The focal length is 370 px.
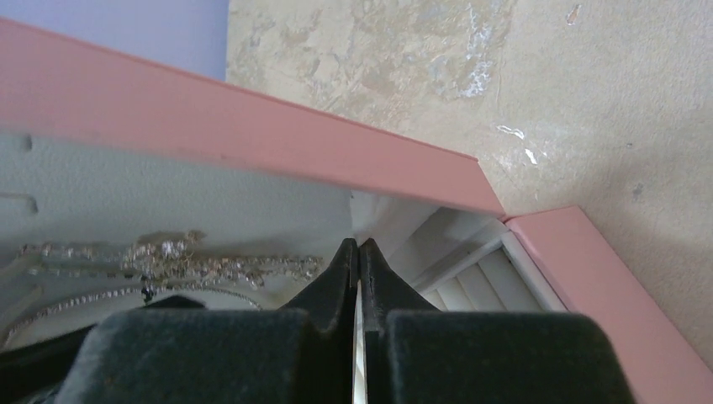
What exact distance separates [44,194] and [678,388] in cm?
21.7

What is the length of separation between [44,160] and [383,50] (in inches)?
9.40

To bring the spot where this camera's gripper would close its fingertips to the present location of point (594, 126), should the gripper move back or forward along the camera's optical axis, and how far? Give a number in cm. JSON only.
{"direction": "forward", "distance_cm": 3.1}

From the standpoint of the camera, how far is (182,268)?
13.5cm

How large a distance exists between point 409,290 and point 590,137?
5.83 inches

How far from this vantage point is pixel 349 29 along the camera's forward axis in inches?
11.98

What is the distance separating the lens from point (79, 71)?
75 millimetres

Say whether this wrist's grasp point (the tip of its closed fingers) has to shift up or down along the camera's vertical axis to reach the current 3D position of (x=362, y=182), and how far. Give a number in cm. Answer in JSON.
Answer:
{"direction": "up", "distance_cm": 2.3}

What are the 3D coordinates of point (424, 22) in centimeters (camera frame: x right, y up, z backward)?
(4.2, 12.8, -25.0)

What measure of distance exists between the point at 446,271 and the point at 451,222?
2.5 cm

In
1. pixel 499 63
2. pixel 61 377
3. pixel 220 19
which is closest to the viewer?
pixel 61 377

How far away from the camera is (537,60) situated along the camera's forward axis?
0.20 metres

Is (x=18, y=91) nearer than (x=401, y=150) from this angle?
Yes

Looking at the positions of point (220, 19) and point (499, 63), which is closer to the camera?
point (499, 63)

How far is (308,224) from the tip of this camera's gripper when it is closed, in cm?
2.4

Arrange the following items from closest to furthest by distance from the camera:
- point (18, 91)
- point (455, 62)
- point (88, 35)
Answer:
point (18, 91)
point (455, 62)
point (88, 35)

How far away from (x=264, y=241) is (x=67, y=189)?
64 mm

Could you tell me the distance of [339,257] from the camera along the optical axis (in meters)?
0.12

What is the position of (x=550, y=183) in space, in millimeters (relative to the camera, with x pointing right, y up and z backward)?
(102, 13, -198)

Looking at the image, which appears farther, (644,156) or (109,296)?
(644,156)

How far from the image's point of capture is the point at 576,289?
5.27 inches

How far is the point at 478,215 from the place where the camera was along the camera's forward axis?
144 mm

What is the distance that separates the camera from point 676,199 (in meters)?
0.16

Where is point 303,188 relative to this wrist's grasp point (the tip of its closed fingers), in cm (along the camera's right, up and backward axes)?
(-1.8, 2.1, 3.0)

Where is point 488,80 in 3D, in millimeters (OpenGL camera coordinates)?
(76, 77, -219)

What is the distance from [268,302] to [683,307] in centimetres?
18.7

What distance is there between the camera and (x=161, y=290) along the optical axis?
13.9cm
